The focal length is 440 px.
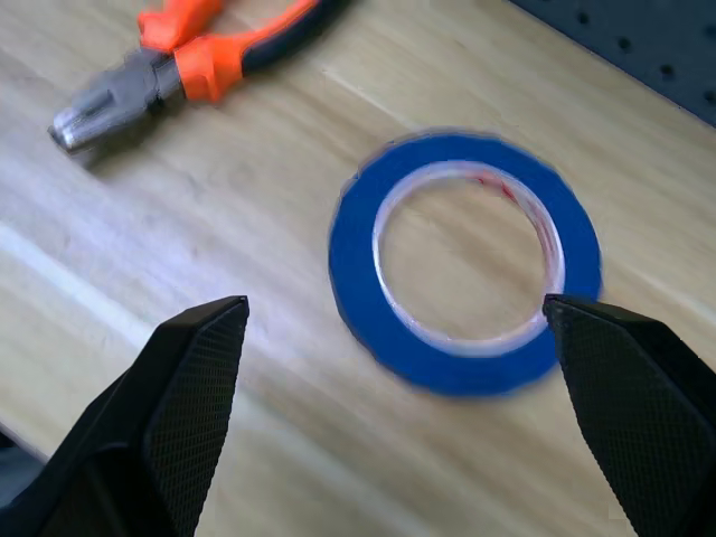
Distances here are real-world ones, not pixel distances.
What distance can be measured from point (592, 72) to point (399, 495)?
0.763 ft

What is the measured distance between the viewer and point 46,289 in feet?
0.559

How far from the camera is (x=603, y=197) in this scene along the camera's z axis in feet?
0.702

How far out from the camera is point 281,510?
0.533ft

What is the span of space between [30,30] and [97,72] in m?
0.036

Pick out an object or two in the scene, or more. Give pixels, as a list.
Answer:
- ring (464, 263)

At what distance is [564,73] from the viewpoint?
9.18 inches

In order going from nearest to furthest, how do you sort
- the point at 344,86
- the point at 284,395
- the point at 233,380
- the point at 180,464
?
the point at 180,464
the point at 233,380
the point at 284,395
the point at 344,86

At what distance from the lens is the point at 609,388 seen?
0.078 m

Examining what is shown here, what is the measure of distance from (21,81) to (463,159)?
19.8cm

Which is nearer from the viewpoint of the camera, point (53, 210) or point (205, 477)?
point (205, 477)

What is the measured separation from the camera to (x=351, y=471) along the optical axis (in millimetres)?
168

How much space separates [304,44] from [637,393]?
20.5 centimetres

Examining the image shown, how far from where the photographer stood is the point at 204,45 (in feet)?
0.613

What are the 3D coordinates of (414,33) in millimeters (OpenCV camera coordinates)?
(33, -121, 226)

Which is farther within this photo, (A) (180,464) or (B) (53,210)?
(B) (53,210)

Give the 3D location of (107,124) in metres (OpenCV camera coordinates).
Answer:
(-0.099, -0.058, 0.178)

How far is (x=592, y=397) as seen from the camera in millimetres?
83
